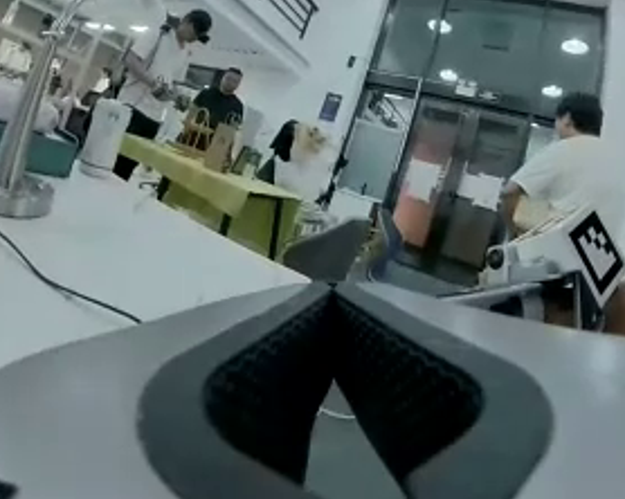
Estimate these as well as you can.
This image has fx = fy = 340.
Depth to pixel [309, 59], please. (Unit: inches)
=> 182.0 in
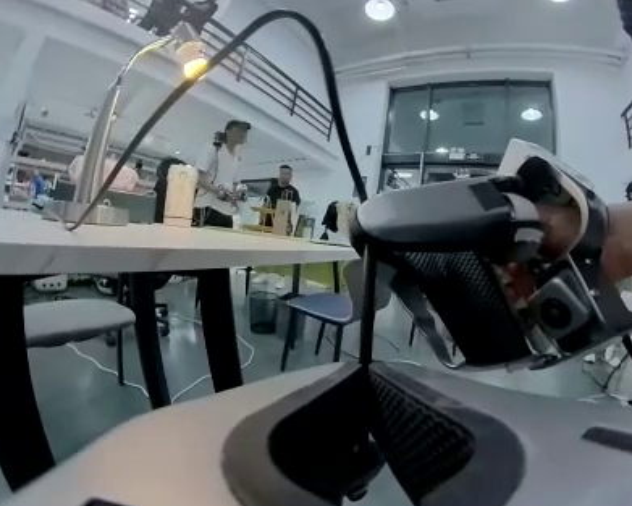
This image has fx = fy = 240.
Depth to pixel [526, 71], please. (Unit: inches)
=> 107.3 in
